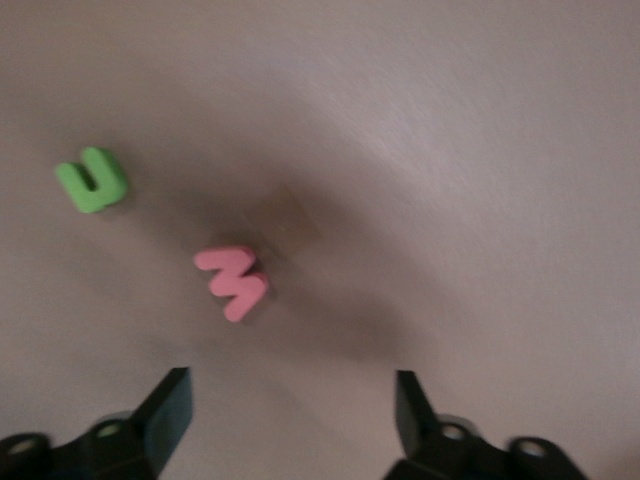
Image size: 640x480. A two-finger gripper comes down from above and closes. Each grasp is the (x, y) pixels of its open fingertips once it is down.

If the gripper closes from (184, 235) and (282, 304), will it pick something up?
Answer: Yes

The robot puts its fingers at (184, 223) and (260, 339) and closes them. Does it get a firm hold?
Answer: Yes

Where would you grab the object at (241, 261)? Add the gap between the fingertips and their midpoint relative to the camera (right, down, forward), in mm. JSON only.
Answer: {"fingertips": [[200, 304], [281, 260]], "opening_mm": 45, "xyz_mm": [-39, 20, 183]}

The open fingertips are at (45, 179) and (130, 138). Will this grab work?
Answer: Yes

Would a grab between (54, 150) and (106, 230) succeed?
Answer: Yes

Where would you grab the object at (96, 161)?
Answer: [[59, 203], [141, 158]]

